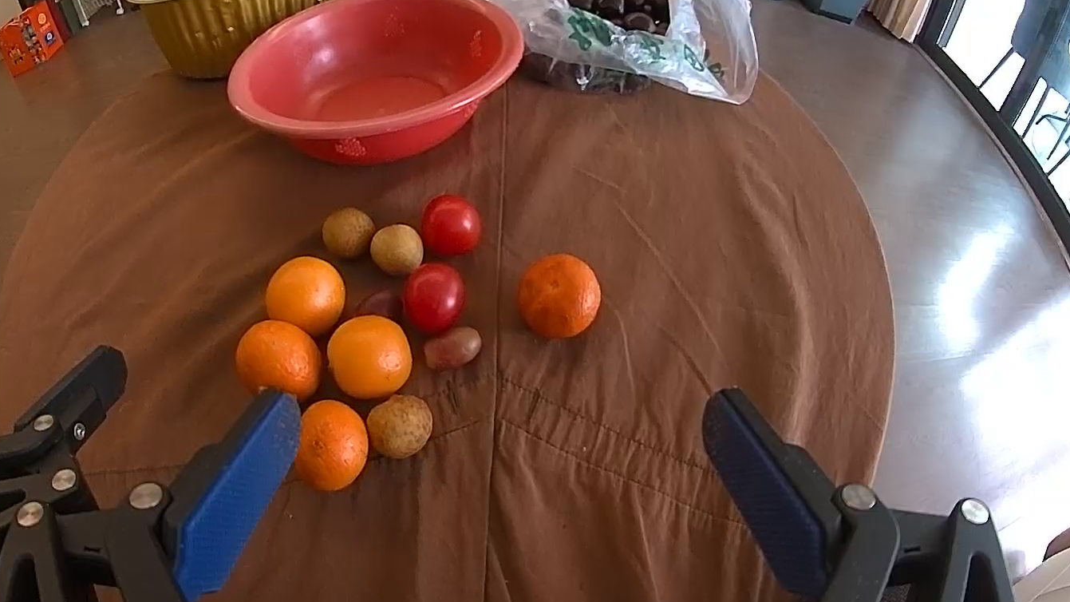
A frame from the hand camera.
Query: 47 mm of clearance, enough for the orange at [368, 353]?
(1) No
(2) Yes
Result: 2
Query: Tell me how far it is between the orange at [368, 353] and the small brown fruit at [399, 425].
(1) 32 mm
(2) 19 mm
Result: 1
Query: Check which of the small brown fruit at [399, 425] and the red plastic bowl at [372, 75] is farther from the camera.
(1) the small brown fruit
(2) the red plastic bowl
Result: 2
Query: Work out how far the orange at [368, 353] is from the camera's viewpoint.
(1) 487 mm
(2) 303 mm
(3) 118 mm
(4) 189 mm
Result: 4
